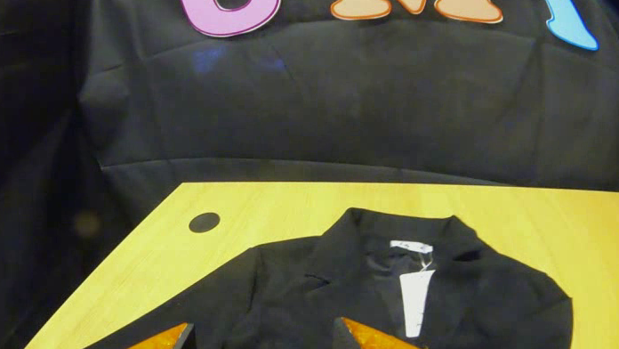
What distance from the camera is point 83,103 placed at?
2.452 feet

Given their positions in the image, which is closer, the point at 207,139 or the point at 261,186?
the point at 261,186

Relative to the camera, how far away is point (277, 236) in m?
0.394

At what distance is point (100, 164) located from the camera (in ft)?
2.773

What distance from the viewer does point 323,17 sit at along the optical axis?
1.762 feet

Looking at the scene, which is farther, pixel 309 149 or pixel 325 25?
pixel 309 149

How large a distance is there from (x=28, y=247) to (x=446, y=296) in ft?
3.129

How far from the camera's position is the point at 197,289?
0.303 metres

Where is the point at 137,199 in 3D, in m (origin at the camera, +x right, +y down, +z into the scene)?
(-0.585, 0.078, 0.881)

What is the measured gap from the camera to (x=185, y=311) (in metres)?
0.271

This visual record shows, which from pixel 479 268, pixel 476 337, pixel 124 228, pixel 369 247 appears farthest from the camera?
pixel 124 228

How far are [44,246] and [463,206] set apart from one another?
101.3cm

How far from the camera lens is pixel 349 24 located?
53.2 cm

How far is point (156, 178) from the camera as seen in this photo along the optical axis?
81.7 cm

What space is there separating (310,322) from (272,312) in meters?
0.044

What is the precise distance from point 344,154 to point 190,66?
43.7 centimetres

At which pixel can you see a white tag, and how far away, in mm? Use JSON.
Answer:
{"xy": [417, 298], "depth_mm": 275}

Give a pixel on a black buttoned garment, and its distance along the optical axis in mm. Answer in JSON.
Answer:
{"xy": [313, 298], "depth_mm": 287}

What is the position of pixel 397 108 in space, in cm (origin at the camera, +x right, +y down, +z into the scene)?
(18.5, -16.1, 58.4)

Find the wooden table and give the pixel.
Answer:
(606, 280)
